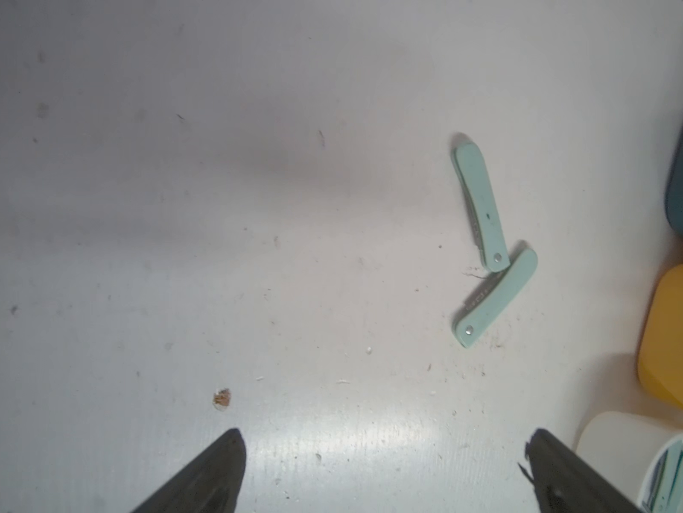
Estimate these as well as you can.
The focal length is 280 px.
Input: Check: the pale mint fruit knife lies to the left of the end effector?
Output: No.
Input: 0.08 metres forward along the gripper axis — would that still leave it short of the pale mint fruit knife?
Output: Yes.
